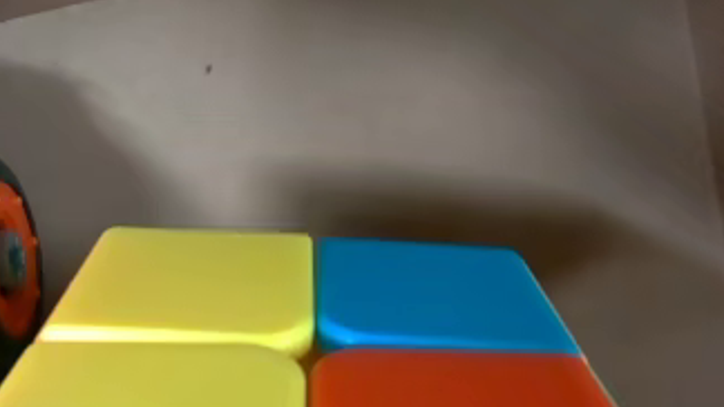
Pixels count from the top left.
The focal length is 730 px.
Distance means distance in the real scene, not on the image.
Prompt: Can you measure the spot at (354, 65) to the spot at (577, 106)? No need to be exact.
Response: 0.04 meters.

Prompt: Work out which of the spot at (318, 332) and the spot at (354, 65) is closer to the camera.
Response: The spot at (318, 332).

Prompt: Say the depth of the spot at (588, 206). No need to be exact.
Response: 0.13 meters.

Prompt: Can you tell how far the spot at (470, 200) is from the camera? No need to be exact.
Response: 0.13 meters.

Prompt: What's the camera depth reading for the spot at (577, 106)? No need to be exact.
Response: 0.13 meters.

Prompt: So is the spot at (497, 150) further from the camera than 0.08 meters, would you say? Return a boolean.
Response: True

